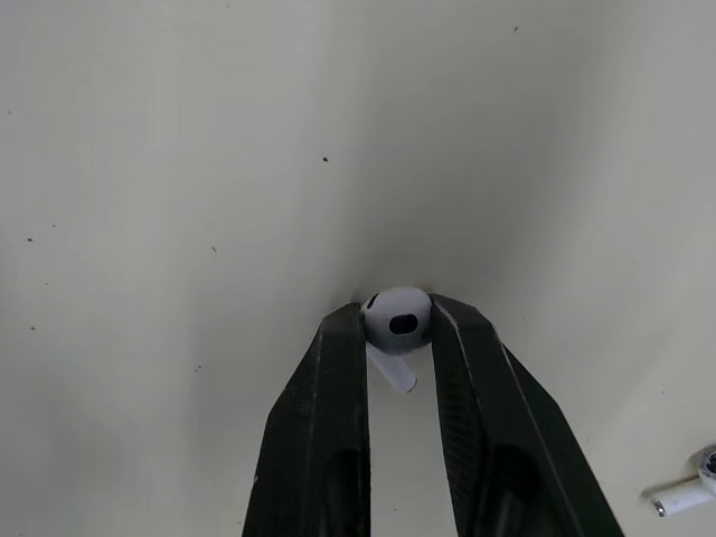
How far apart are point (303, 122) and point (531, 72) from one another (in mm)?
43

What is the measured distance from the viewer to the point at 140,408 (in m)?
0.108

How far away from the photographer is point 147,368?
10.2 centimetres

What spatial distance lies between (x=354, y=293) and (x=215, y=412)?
0.047 metres

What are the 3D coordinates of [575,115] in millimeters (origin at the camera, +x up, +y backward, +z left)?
(30, -83, -42)

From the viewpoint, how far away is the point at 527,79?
0.080m

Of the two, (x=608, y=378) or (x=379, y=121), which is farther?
(x=608, y=378)

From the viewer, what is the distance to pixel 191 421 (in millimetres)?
111

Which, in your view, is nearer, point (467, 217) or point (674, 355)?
point (467, 217)

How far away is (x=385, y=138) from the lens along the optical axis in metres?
0.082

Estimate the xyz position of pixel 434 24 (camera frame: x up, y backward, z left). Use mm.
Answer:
(42, -74, -13)

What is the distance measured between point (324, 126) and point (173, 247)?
0.128 ft

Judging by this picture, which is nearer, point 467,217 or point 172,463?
point 467,217

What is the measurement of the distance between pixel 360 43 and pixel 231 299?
0.187ft

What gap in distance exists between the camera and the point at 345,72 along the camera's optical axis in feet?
0.251

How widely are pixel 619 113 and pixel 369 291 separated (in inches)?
2.41

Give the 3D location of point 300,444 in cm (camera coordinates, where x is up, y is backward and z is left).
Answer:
(-2.4, -6.1, 0.8)

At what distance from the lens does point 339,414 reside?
0.064 meters

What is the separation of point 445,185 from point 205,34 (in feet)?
0.167

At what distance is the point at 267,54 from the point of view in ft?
0.244

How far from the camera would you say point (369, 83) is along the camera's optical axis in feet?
0.255
